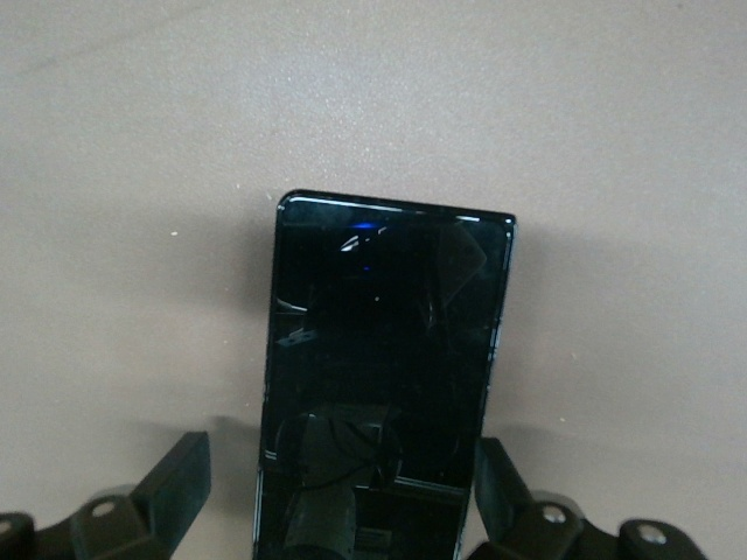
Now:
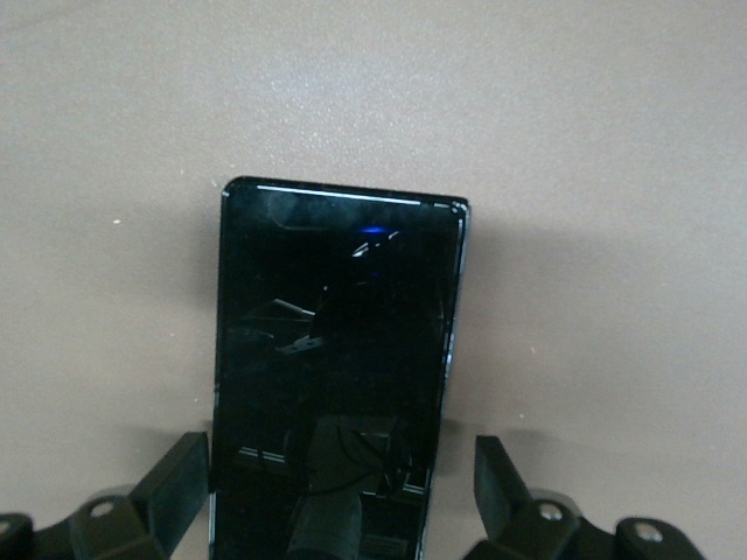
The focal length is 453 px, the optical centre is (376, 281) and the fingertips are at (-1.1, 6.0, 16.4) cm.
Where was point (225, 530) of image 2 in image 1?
[271, 530]
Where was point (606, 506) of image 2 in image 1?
[612, 505]
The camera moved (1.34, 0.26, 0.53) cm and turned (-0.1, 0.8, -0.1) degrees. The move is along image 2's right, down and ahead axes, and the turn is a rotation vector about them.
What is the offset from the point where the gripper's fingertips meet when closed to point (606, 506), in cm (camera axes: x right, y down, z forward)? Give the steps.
Match in image 1: (612, 505)
Lens distortion: small
With the camera's turn undone = (612, 505) rotated by (0.1, -0.8, 0.1) degrees = (603, 503)
Disparity in x = 603 − 606 = -3 px, too small to triangulate
Depth ≈ 15.6 cm
Right of the camera ≈ 8.0 cm
Down from the camera ≈ 7.9 cm
Offset = (right, down, depth) − fingertips = (8.0, 7.9, 15.6) − (-1.1, 6.0, 16.4) = (9.1, 1.9, -0.8) cm
Would closing now pinch that exact spot? no
